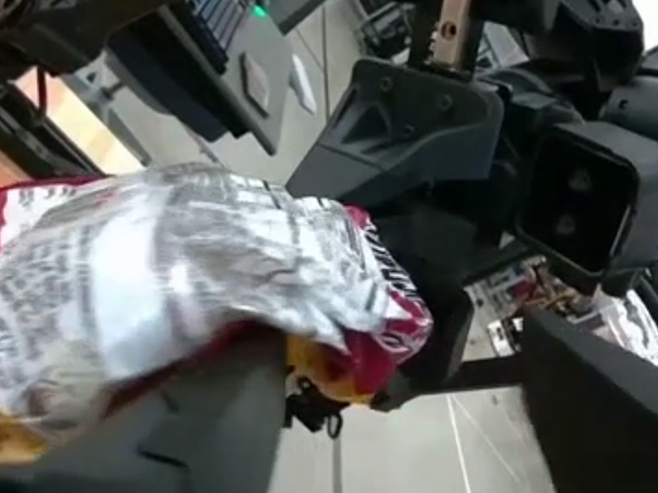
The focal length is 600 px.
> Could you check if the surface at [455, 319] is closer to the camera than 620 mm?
yes
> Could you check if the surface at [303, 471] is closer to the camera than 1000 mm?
no
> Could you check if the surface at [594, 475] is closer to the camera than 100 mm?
yes
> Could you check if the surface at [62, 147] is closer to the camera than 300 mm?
no
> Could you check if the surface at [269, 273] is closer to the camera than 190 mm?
yes
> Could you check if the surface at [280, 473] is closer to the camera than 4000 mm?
yes
